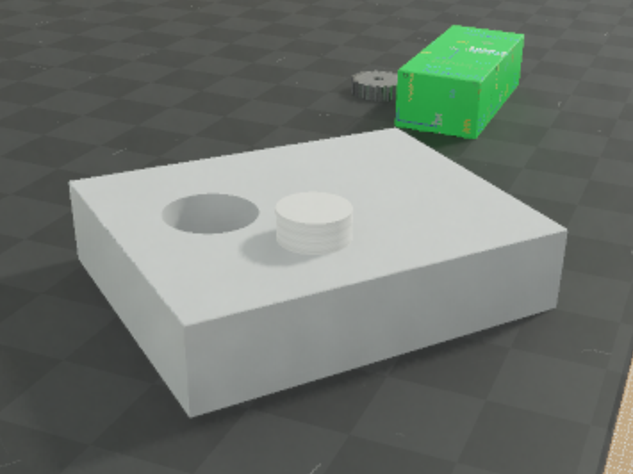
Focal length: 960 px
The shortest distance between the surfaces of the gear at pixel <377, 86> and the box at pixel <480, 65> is 1.7 cm.
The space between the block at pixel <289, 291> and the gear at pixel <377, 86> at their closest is 19.0 cm.
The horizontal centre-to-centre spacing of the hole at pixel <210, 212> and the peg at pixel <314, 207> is 5.8 cm.
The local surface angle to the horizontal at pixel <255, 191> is 1 degree.
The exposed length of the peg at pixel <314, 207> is 1.6 cm.
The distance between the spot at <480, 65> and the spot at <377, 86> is 9.4 cm.
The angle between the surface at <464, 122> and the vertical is 0 degrees.
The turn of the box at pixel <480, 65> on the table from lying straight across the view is 67 degrees.
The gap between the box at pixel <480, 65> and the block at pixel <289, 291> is 12.4 cm.
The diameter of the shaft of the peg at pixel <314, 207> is 3.6 cm.
